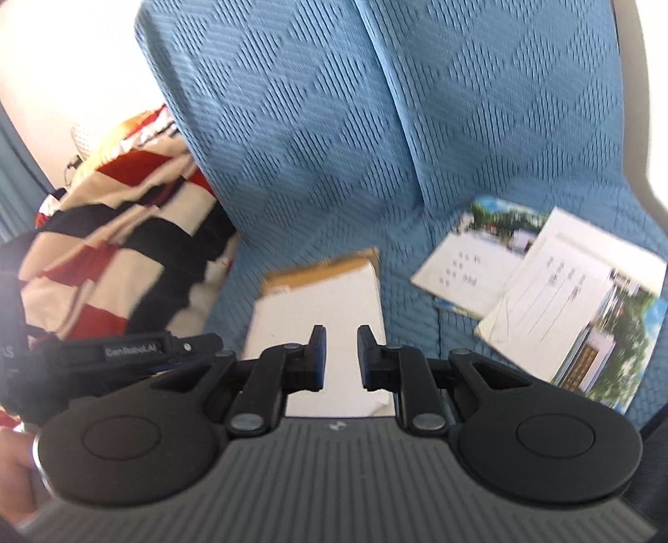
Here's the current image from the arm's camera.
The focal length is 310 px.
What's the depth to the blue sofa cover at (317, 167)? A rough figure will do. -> 47 cm from the camera.
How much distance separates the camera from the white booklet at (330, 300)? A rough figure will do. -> Roughly 36 cm.
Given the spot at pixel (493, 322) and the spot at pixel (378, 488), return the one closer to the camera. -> That would be the spot at pixel (378, 488).
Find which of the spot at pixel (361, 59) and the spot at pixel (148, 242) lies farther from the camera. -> Farther: the spot at pixel (148, 242)
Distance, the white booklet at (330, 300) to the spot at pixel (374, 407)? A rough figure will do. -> About 15 cm apart.
